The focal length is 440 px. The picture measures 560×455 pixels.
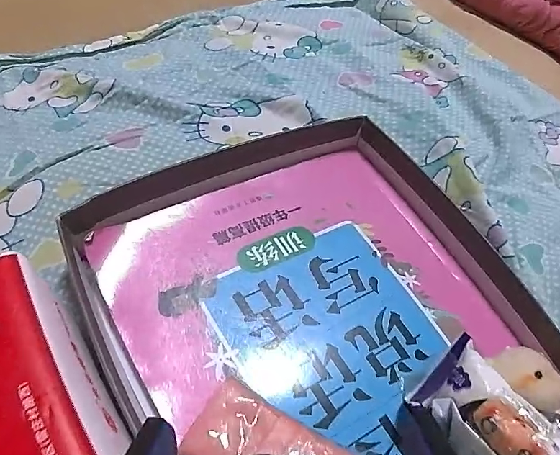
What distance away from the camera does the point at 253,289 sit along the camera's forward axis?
0.814 ft

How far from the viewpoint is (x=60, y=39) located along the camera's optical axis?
1.398ft

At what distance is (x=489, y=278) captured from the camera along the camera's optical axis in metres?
0.261

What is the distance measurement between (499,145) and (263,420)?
31.1 cm

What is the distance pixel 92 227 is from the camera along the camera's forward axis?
24.6 centimetres

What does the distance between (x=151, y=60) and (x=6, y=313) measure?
32.7 centimetres

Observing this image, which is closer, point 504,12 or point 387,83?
point 387,83

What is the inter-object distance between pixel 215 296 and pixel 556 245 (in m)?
0.262

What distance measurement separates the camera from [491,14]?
58.9 cm

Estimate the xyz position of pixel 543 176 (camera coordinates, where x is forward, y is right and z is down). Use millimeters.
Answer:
(352, 237, -56)

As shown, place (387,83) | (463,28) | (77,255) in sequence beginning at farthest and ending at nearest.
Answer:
(463,28) > (387,83) > (77,255)

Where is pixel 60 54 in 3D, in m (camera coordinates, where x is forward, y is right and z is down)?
(0.400, -0.226, -0.191)

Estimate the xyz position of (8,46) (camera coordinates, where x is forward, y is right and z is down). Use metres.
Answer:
(0.418, -0.314, -0.228)

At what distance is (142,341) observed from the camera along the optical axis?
0.719ft

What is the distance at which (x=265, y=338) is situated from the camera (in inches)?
9.05

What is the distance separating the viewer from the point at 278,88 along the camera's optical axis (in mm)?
383

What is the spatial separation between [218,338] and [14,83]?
345 mm

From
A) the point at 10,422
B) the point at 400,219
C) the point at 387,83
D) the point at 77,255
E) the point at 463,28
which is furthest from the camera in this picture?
the point at 463,28

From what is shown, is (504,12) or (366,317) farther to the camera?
(504,12)

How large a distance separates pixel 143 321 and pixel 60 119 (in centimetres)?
22.0

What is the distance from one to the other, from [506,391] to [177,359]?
6.48 inches

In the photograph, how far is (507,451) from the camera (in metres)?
0.158

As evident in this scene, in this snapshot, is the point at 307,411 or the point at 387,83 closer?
the point at 307,411
